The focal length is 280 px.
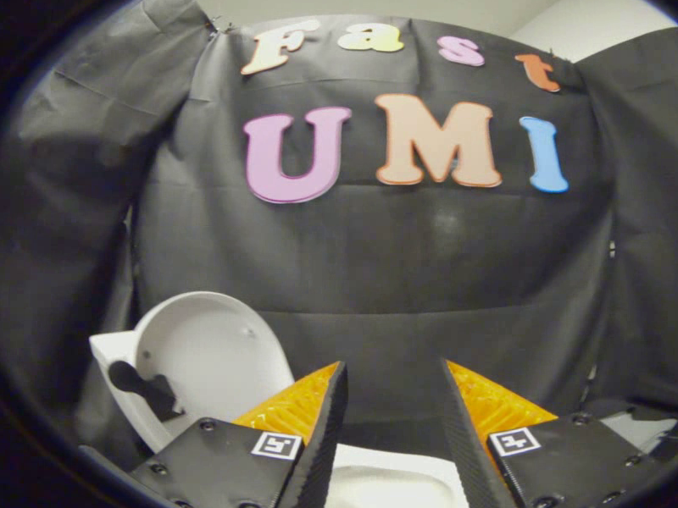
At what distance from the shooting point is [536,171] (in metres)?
0.638

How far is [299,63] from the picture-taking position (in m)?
0.703

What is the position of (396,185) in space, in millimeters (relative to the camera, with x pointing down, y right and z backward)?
(-203, 142, -686)

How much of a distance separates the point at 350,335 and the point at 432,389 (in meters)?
0.291

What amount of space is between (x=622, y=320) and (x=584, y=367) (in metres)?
0.239

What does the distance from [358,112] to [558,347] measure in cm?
100.9

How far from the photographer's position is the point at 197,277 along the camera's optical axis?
0.710 m

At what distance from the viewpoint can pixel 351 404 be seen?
2.181 feet

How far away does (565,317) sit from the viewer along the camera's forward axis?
0.617 meters

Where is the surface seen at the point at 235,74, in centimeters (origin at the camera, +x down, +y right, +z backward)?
(-71.6, -41.5, -73.1)

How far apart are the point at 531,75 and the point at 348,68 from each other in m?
0.710

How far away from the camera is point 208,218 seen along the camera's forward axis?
0.722 m

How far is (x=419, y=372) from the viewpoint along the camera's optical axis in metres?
0.660

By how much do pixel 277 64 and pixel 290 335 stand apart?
3.180ft

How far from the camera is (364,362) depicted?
0.676 metres

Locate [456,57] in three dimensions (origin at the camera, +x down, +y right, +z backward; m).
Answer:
(-0.797, 0.353, -0.662)

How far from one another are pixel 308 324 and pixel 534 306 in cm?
64.4

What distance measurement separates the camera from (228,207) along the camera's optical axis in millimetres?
722
